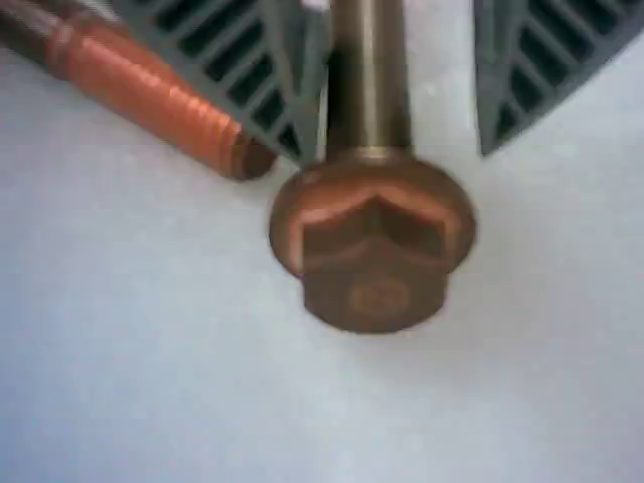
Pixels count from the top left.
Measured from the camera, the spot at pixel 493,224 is 5.9 inches away.
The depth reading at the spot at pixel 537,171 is 5.6 inches.
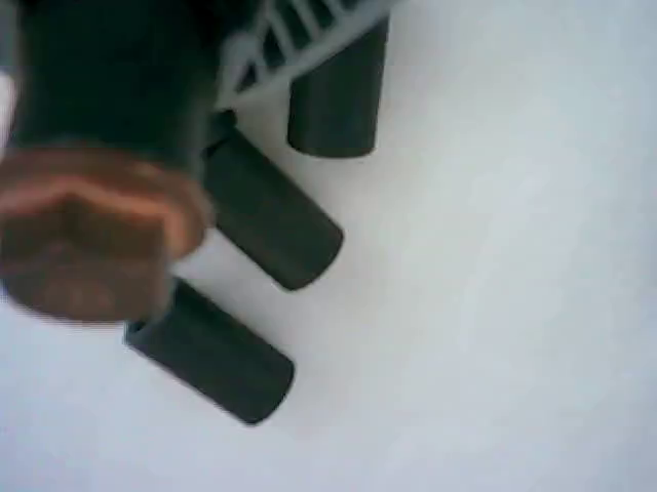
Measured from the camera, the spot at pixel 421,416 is 8.0 inches away.
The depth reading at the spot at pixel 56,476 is 7.8 inches.
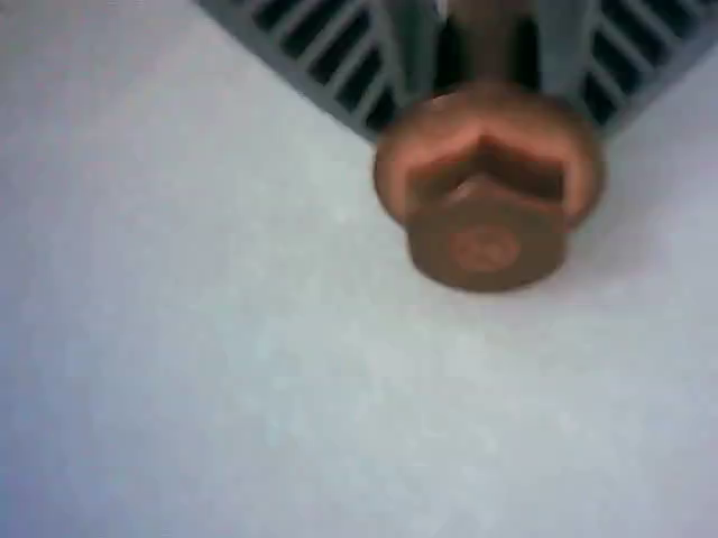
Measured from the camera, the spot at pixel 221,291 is 5.6 inches away.
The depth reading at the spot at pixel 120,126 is 4.6 inches.
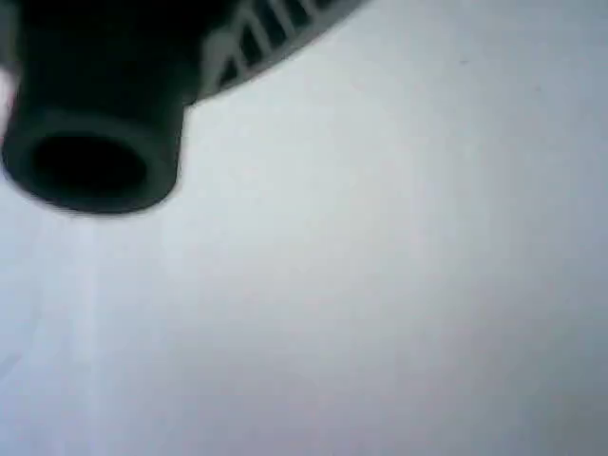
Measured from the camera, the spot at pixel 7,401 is 9.5 inches away.
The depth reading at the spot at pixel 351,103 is 7.8 inches.
